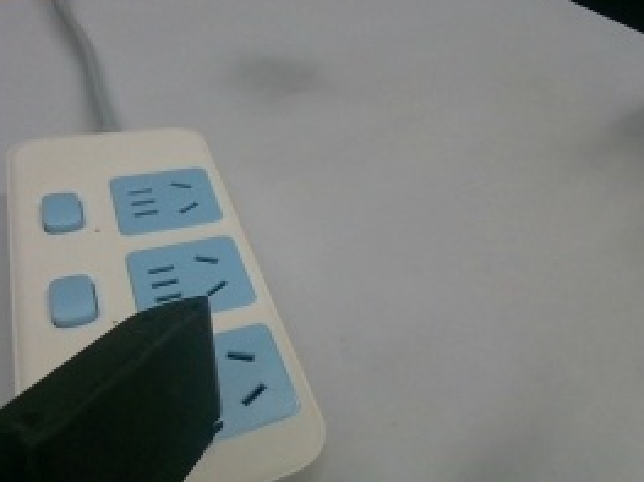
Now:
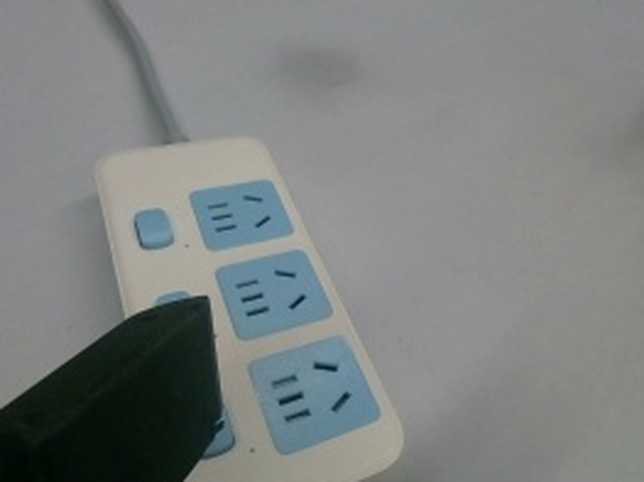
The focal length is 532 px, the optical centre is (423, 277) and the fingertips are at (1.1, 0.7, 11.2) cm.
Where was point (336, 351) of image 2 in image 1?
[255, 339]
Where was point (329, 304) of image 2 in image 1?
[253, 291]
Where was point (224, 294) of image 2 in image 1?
[132, 280]
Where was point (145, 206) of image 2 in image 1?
[57, 190]
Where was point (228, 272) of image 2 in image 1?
[141, 257]
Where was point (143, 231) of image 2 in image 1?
[49, 214]
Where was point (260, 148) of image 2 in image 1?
[197, 138]
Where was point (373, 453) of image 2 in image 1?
[288, 451]
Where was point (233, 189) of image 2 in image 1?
[161, 176]
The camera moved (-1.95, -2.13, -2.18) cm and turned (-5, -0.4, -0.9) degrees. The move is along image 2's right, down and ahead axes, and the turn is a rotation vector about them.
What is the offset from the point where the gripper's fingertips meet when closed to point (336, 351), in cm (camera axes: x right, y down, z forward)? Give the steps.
Match in image 1: (255, 339)
Lens distortion: small
Without the rotation = (255, 339) rotated by (5, 0.4, 0.9) degrees = (260, 290)
Shift in x = 260 - 336 = -76 px
Pixels from centre = 260 - 423 = -163 px
Depth = (focal length * move right - pixels from centre * move ahead) / shift = (532 * (-1.95) - (-163) * (-2.18)) / (-76) = (-1037.4 - 355.34) / (-76) = -1392.74 / (-76) = 18.3 cm
Right of the camera = (x - centre x) * depth / focal length = (336 - 423) * 18.3 / 532 = -3.0 cm
Down from the camera = (y - centre y) * depth / focal length = (351 - 277) * 18.3 / 532 = 2.5 cm
From the fingertips = (right, down, depth) - fingertips = (-3.0, 2.5, 18.3) - (1.1, 0.7, 11.2) = (-4.1, 1.8, 7.1) cm
Would closing now pinch that exact spot? no
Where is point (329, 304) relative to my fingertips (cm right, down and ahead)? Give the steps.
Match in image 1: (253, 291)
Lens distortion: small
Without the rotation = (253, 291) rotated by (5, 0.4, 0.9) degrees = (257, 242)
Shift in x = 257 - 329 = -72 px
Pixels from centre = 257 - 423 = -166 px
Depth = (focal length * move right - pixels from centre * move ahead) / shift = (532 * (-1.95) - (-166) * (-2.18)) / (-72) = (-1037.4 - 361.88) / (-72) = -1399.28 / (-72) = 19.4 cm
Right of the camera = (x - centre x) * depth / focal length = (329 - 423) * 19.4 / 532 = -3.4 cm
Down from the camera = (y - centre y) * depth / focal length = (304 - 277) * 19.4 / 532 = 1.0 cm
From the fingertips = (right, down, depth) - fingertips = (-3.4, 1.0, 19.4) - (1.1, 0.7, 11.2) = (-4.5, 0.3, 8.2) cm
Would closing now pinch that exact spot? no
